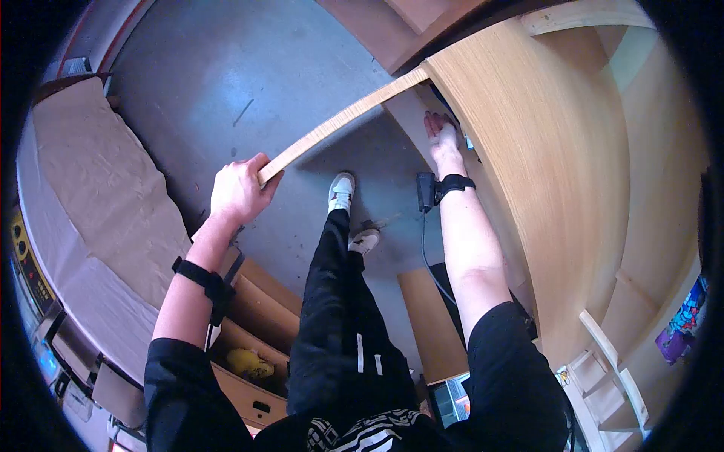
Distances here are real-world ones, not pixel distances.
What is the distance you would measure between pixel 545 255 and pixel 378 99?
1.446ft

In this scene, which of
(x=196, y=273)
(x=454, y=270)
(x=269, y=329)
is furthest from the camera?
(x=269, y=329)

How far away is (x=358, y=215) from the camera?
109.4cm

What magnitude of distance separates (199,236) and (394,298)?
119.4 centimetres

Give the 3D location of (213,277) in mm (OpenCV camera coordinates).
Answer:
(-193, 68, 249)

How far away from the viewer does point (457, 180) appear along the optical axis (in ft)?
1.219

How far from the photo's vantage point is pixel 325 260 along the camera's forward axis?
32.09 inches

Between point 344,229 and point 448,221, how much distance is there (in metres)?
0.618

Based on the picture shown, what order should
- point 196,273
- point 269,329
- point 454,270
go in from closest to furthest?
point 196,273
point 454,270
point 269,329

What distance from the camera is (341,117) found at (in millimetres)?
281

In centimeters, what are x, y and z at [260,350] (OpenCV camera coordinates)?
(-49.6, 60.4, 92.4)

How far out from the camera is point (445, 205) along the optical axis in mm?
373

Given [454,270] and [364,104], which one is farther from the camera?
[454,270]

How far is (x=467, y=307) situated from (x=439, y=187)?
215 mm

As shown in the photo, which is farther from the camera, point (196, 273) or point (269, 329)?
point (269, 329)

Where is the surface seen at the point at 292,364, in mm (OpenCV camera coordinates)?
(-174, 344, 480)

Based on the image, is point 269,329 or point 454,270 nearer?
point 454,270

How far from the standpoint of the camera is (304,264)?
1.239m

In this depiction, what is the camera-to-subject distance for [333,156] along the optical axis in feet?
3.311

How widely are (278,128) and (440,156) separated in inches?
33.88

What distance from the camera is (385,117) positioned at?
922 millimetres

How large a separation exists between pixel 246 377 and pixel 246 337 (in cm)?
22.8

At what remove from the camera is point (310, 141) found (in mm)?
291
